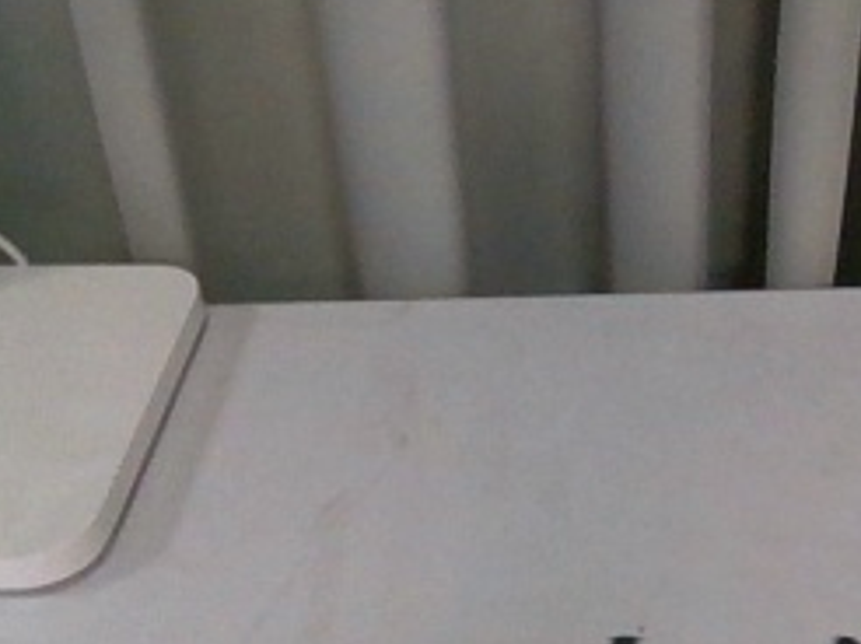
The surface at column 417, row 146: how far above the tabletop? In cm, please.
5.3 cm

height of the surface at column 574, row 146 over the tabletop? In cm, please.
4.0 cm

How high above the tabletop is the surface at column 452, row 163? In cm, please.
4.6 cm

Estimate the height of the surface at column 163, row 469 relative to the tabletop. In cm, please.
0.0 cm

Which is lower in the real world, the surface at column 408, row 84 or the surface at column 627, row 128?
the surface at column 627, row 128

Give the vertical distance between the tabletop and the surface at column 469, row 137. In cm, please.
4.8 cm

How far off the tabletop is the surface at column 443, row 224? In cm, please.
2.0 cm

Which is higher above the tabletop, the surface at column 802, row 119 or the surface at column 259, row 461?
the surface at column 802, row 119

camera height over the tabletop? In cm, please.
27.7 cm

